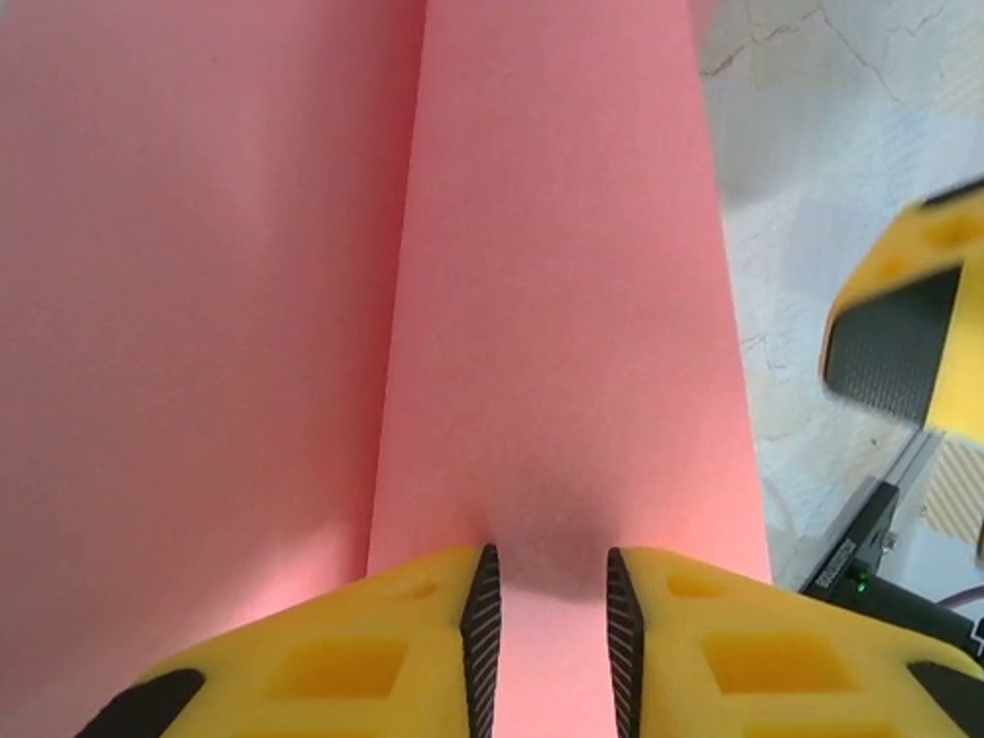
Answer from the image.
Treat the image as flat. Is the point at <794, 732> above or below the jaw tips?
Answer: Below
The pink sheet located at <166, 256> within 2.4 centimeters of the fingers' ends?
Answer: No
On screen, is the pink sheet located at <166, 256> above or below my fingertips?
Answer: Above
